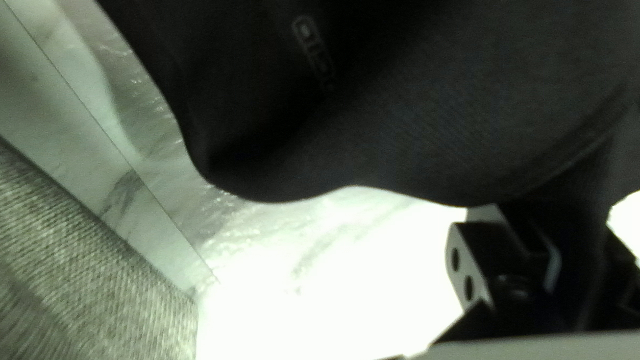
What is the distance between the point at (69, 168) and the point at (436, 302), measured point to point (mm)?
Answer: 154 mm
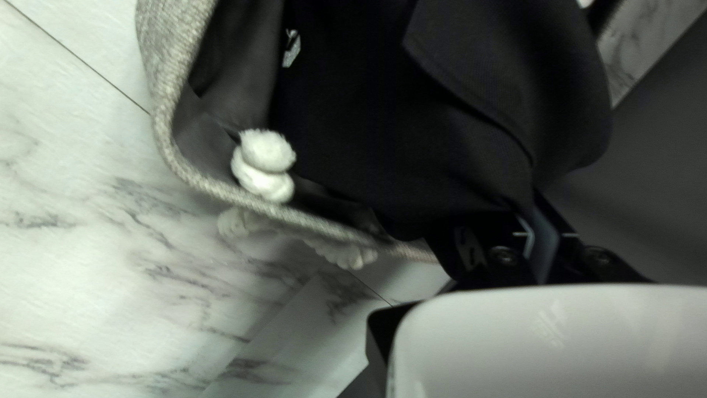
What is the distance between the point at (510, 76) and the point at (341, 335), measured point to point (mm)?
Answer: 335 mm
